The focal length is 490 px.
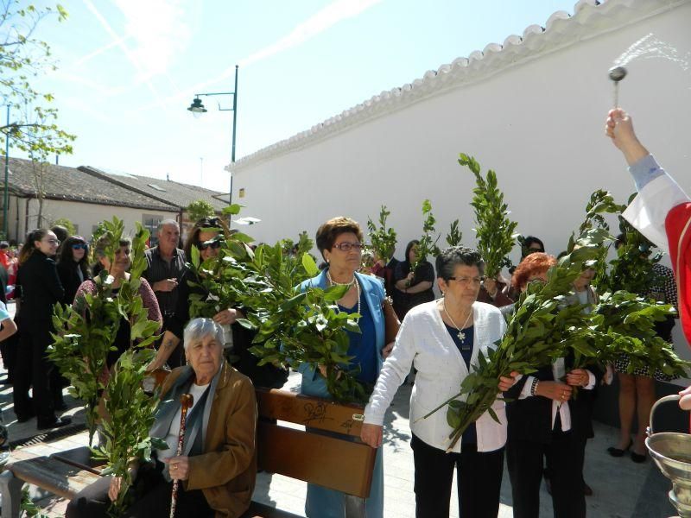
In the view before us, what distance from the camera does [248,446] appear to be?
254cm

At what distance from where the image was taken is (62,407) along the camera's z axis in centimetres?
538

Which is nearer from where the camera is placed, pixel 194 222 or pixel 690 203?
pixel 690 203

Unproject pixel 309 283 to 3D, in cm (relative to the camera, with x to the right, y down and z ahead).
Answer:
(-21, 14, 284)

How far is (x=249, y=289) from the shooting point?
8.09ft

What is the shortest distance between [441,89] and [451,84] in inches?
9.2

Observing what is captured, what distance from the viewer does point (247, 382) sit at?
104 inches

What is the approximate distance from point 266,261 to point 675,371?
185cm

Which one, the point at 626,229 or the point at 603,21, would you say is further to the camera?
the point at 603,21

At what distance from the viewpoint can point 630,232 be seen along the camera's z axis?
341cm

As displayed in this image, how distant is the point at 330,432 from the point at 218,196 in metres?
18.6

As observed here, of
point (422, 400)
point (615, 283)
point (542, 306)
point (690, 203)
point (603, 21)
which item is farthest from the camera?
point (603, 21)

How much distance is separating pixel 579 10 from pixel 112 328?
18.8ft

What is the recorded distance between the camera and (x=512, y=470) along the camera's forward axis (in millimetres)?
2740

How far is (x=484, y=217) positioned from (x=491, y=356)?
155cm

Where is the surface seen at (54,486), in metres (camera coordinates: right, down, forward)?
(-1.62, 1.27, 2.75)

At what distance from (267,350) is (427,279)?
178 inches

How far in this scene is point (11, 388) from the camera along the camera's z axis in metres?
6.04

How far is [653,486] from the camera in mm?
3889

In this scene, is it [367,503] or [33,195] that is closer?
[367,503]

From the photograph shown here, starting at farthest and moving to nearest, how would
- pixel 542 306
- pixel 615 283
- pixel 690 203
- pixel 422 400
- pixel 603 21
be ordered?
pixel 603 21 → pixel 615 283 → pixel 422 400 → pixel 542 306 → pixel 690 203

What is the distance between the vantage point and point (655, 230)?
5.42 feet

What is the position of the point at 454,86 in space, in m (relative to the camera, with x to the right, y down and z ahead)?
(1.69, -2.66, 7.62)
